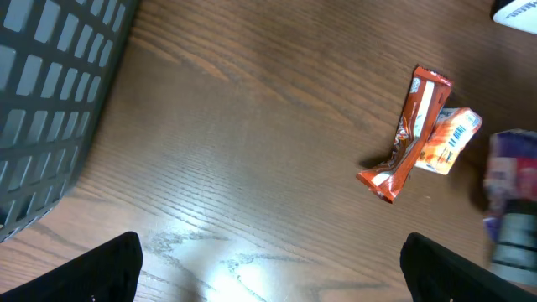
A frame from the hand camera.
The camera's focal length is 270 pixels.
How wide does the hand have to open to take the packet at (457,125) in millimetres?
37 mm
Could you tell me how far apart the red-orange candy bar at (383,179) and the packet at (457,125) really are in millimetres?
98 mm
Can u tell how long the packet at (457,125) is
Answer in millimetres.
77 mm
